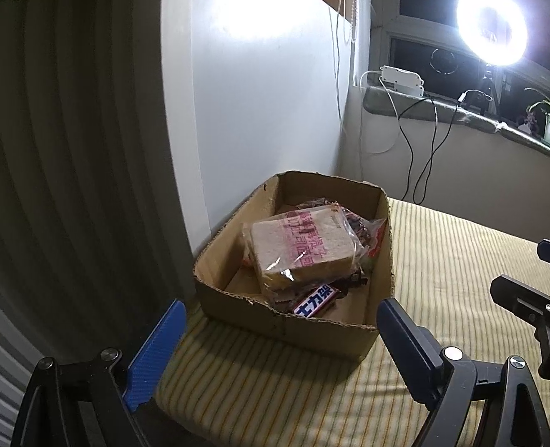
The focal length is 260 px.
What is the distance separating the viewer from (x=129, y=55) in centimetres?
15.2

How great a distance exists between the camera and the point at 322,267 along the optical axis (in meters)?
0.243

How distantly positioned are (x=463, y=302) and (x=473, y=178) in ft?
1.772

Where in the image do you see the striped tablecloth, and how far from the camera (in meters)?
(453, 253), 0.321 meters

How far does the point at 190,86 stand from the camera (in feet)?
0.606

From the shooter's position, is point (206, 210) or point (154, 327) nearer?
point (154, 327)

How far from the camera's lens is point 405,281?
282 millimetres

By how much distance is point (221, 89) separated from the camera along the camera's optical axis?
0.230 meters

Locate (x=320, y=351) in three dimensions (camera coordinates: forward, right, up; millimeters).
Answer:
(202, 39, -112)

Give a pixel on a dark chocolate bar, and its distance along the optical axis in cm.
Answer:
(316, 301), 22.8 cm

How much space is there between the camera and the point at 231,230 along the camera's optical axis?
0.278 meters

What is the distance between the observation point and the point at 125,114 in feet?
0.617

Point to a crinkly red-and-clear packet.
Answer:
(363,232)

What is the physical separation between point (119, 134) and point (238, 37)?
6.26 inches

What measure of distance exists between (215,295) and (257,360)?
7.0cm

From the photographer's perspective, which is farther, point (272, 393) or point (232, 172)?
point (232, 172)

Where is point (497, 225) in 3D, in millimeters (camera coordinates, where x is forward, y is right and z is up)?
(586, 711, -3)

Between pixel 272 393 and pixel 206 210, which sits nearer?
pixel 272 393

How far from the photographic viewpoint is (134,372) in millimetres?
60

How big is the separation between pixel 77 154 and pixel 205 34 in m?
0.180
